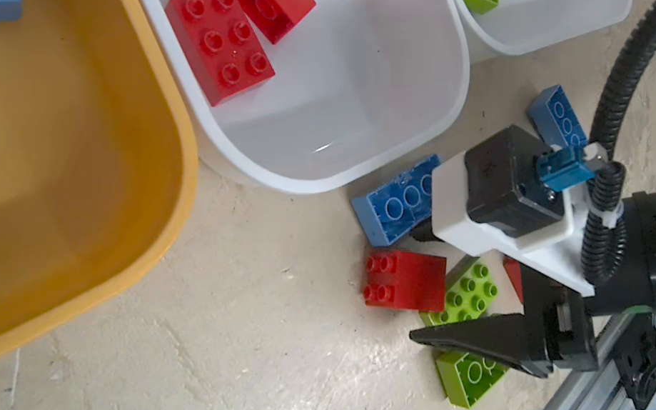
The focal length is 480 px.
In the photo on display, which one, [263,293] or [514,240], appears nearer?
[514,240]

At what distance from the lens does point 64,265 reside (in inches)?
9.10

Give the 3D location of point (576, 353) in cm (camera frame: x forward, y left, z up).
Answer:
(20.8, -11.8, -6.6)

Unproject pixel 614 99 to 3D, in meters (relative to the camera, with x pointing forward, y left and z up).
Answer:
(0.130, -0.087, 0.030)

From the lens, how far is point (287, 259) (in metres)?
0.282

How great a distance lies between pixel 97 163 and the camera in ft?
0.798

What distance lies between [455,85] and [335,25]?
88 mm

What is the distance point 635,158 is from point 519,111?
0.663 ft

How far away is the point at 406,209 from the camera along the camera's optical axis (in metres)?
0.294

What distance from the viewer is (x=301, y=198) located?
29.0cm

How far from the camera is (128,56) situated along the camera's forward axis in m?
0.206

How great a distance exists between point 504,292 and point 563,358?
0.491 feet

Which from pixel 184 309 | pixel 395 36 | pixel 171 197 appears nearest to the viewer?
pixel 171 197

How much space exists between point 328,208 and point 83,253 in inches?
4.80

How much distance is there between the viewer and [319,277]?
290mm

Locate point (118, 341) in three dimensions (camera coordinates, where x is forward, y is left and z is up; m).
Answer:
(0.243, 0.091, -0.058)

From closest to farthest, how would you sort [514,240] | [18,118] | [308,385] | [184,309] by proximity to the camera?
[514,240] < [18,118] < [184,309] < [308,385]

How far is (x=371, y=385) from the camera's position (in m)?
0.299

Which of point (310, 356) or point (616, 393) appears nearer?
point (310, 356)

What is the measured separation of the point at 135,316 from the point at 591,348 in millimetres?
216

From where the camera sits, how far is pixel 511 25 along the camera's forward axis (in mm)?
393

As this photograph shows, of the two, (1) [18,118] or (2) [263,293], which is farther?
(2) [263,293]

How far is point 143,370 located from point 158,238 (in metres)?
0.086
